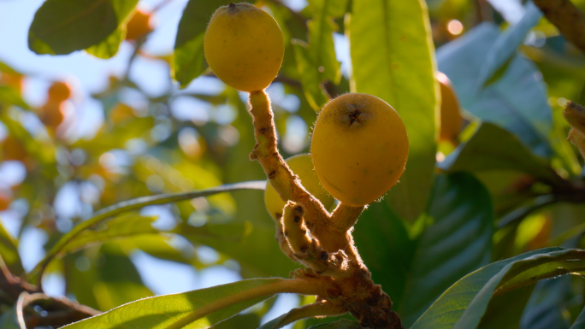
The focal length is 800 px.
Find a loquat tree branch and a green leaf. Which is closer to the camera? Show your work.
Loquat tree branch: at (275, 159), depth: about 29.8 cm
Green leaf: at (136, 206), depth: about 40.1 cm
Comparison: 29.8 < 40.1
Closer to the camera: loquat tree branch
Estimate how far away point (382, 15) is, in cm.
44.5
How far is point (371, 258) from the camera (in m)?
0.472
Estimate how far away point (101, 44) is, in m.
0.419
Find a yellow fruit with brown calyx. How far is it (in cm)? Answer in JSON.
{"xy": [358, 148], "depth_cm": 26.9}
